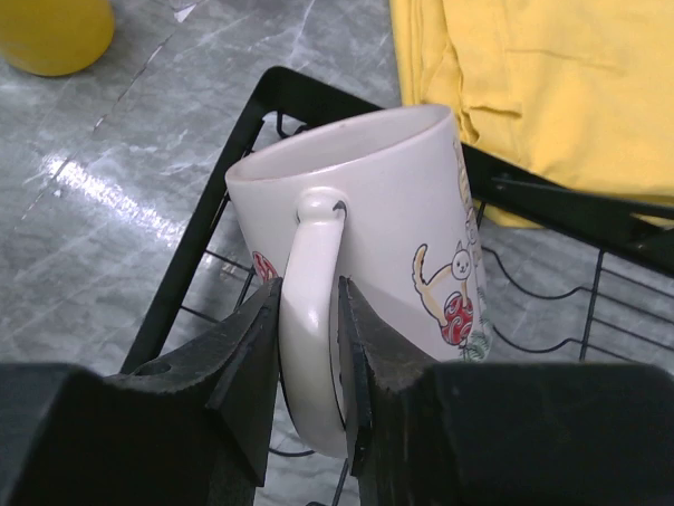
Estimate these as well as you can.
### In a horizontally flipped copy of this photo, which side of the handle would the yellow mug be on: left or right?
right

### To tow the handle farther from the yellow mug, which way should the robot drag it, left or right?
right

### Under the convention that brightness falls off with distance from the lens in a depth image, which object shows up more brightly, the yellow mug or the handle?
the handle

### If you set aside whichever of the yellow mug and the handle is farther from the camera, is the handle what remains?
yes

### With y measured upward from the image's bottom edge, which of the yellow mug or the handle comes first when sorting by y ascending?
the handle

